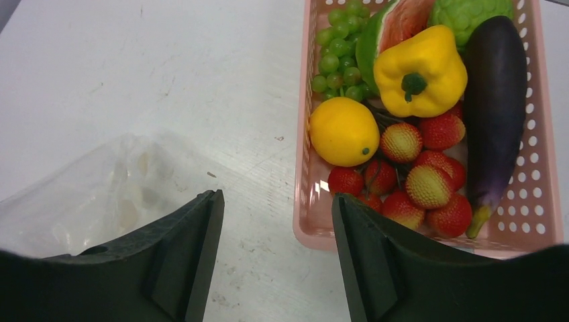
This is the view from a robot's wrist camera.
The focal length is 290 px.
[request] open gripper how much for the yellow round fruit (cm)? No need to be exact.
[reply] The yellow round fruit: about 6 centimetres.
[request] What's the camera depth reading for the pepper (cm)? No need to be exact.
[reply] About 23 centimetres.
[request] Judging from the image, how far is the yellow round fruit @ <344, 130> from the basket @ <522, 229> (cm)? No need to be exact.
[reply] ~18 centimetres
